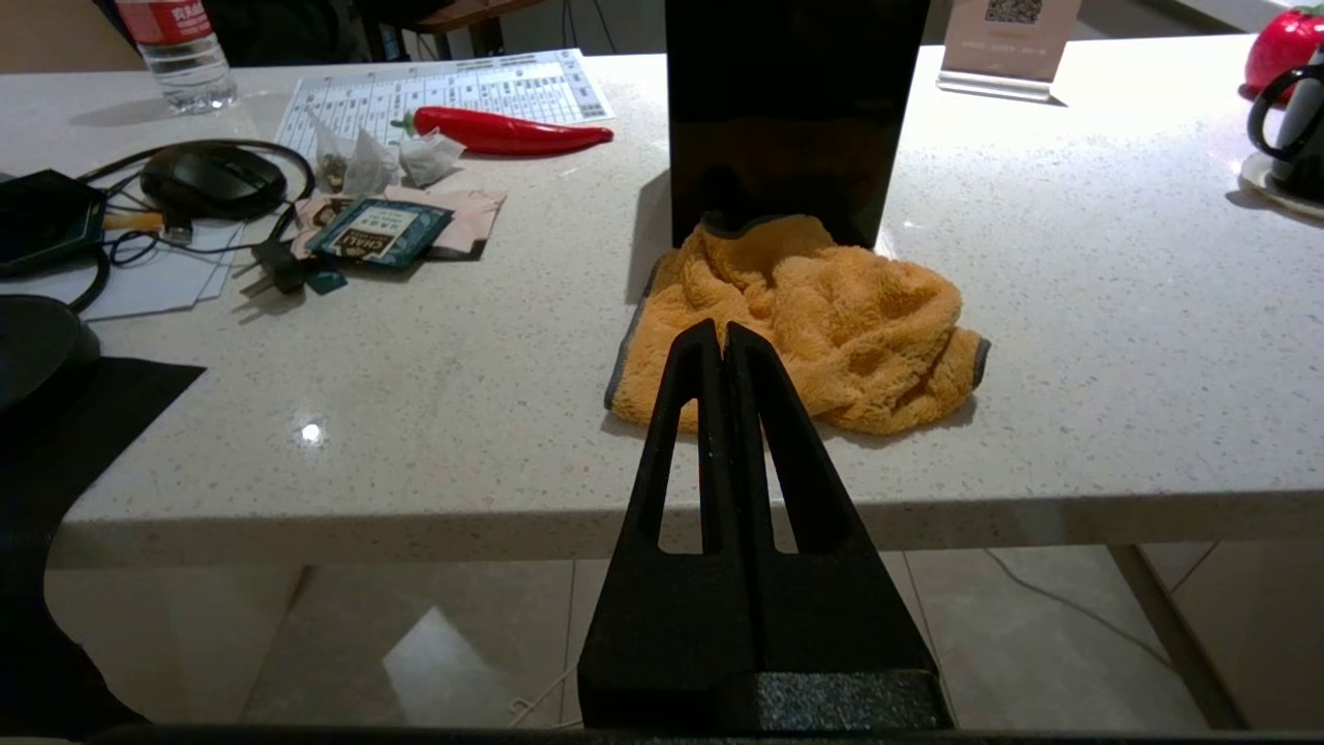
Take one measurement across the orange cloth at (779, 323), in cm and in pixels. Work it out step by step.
True size ≈ 17.2 cm
Endpoints: (636, 318), (968, 330)
Size in pixels = sqrt((968 - 636)^2 + (330 - 318)^2) = 332 px
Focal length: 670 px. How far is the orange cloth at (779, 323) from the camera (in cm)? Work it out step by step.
Distance = focal length * true size / size in pixels = 670 * 17.2 / 332 = 34.7 cm
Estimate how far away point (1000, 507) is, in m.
0.293
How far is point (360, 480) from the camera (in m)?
0.304
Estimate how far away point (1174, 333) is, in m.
0.370
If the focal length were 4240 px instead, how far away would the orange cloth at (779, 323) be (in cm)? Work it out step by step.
Distance = focal length * true size / size in pixels = 4240 * 17.2 / 332 = 219.7 cm
